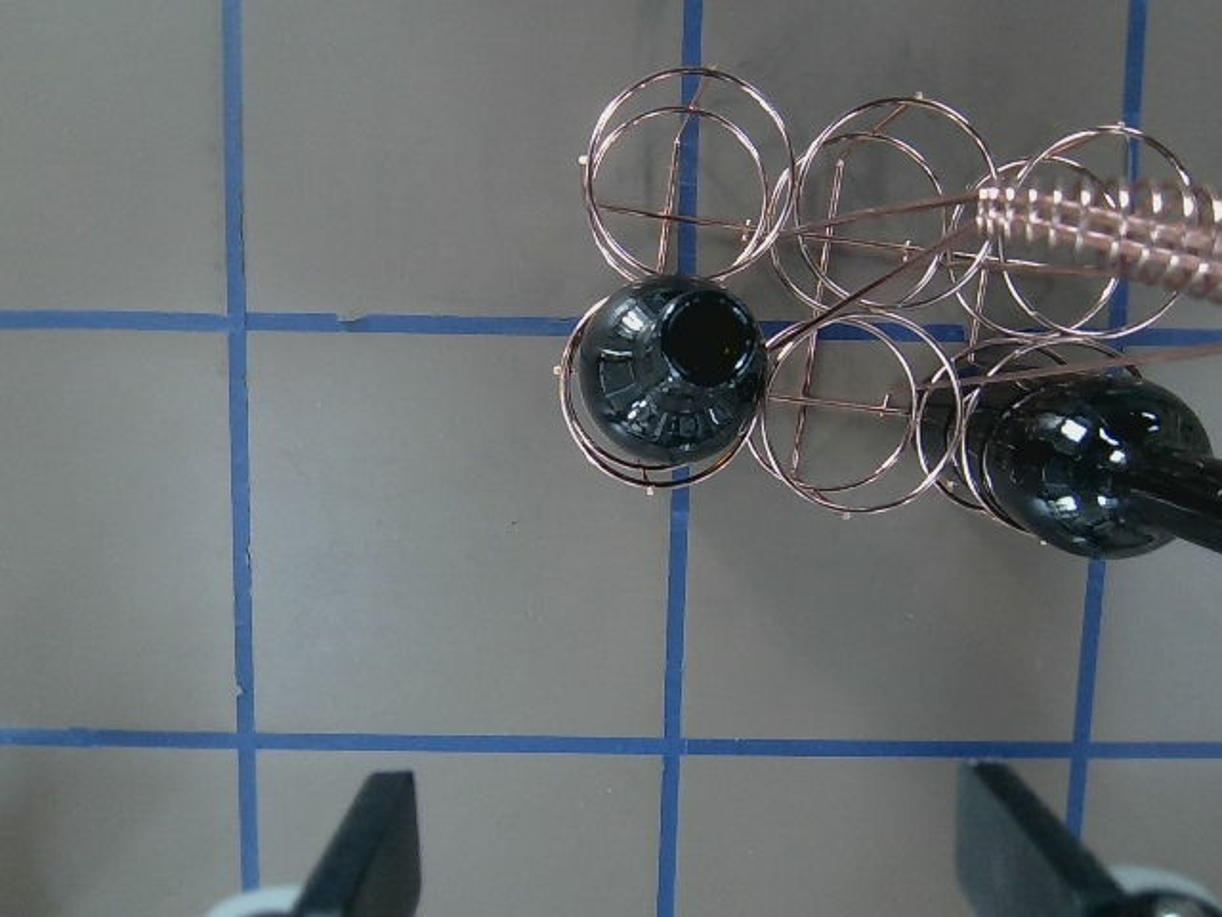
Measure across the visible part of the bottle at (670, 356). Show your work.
Physical span ≈ 6.9 cm
Edge pixels: (654, 277), (691, 461)
Apparent span = √((691 − 654)² + (461 − 277)²) = 188 px
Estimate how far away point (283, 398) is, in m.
0.485
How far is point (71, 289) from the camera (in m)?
0.477
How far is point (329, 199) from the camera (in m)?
0.473
